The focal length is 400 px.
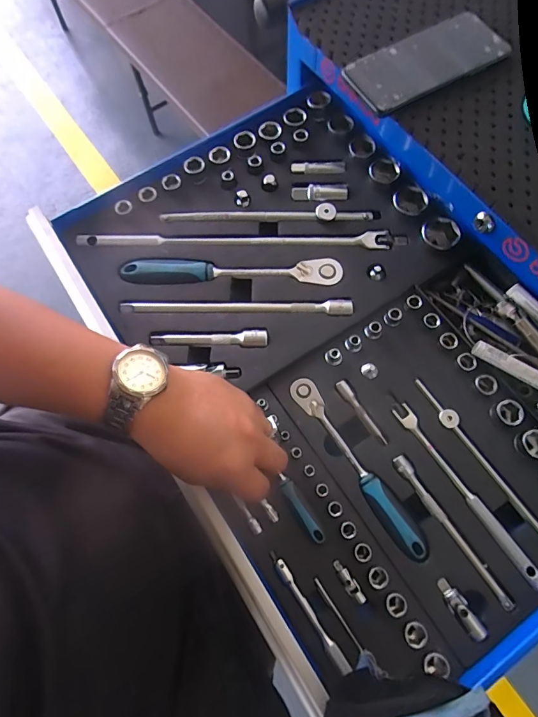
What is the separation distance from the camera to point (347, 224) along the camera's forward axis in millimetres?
447

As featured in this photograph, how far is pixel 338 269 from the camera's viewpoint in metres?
0.431

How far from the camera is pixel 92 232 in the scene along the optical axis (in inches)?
18.10

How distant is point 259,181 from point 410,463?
35.4 cm

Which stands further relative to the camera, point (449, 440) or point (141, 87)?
point (141, 87)

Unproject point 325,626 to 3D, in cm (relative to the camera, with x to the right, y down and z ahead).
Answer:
(4.7, 22.3, 33.0)

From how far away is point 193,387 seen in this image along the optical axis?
30.7 cm

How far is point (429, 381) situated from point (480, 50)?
1.108 ft

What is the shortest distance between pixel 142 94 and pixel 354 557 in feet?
5.843

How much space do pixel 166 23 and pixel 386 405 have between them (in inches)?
57.48

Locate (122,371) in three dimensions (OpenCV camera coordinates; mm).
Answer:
(-104, 9, 283)

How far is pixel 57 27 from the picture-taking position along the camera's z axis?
1994mm

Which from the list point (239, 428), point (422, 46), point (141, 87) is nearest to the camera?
point (239, 428)

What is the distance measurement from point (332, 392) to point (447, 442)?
4.58 inches

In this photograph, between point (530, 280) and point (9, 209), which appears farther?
point (9, 209)

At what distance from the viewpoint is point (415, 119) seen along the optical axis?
0.386m

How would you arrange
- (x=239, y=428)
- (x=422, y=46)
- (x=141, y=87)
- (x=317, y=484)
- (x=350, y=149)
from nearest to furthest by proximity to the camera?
(x=239, y=428) → (x=317, y=484) → (x=422, y=46) → (x=350, y=149) → (x=141, y=87)

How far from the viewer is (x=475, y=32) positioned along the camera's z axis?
15.99 inches

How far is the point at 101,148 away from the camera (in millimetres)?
1809

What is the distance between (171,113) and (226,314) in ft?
5.079

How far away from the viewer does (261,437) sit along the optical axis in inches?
11.89

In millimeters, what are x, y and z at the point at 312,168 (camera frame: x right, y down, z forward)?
(52, -229, 474)
